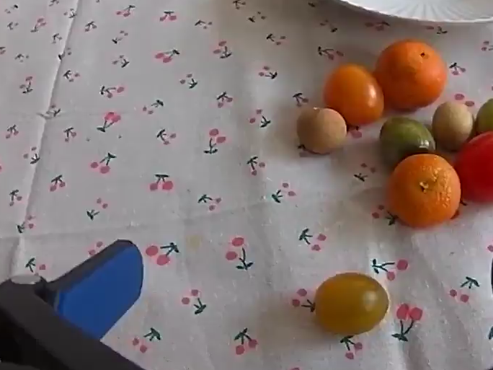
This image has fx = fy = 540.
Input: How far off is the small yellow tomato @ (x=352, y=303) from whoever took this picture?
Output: 8.8 in
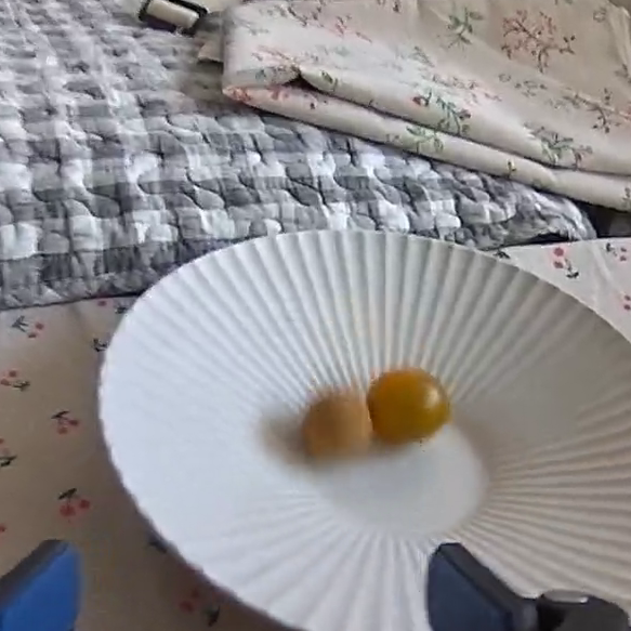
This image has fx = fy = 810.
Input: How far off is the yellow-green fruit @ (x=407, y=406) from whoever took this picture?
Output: 11.6 in
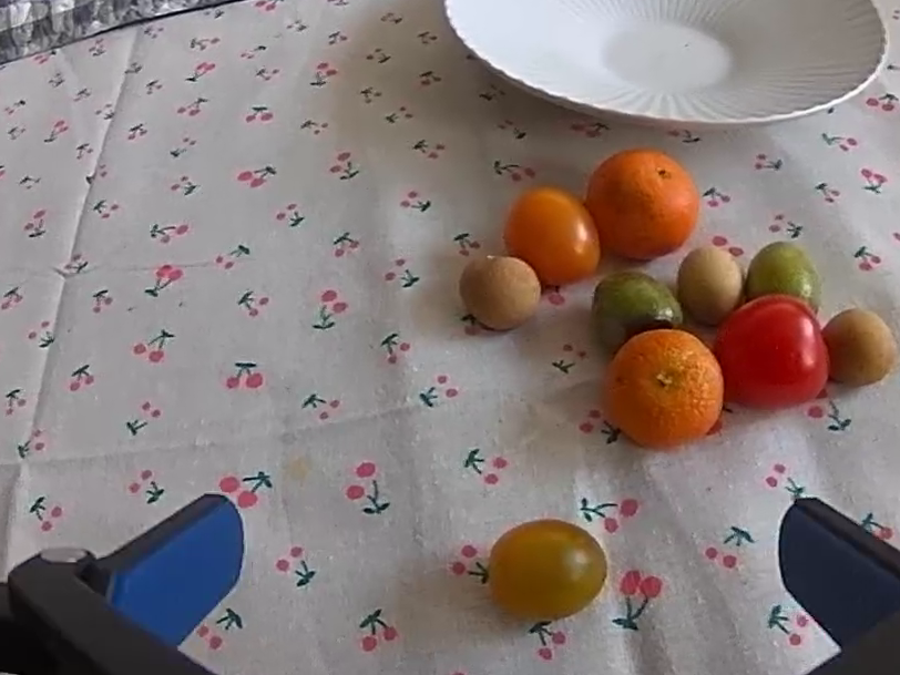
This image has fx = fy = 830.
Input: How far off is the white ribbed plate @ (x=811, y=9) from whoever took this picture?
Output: 15.5 in
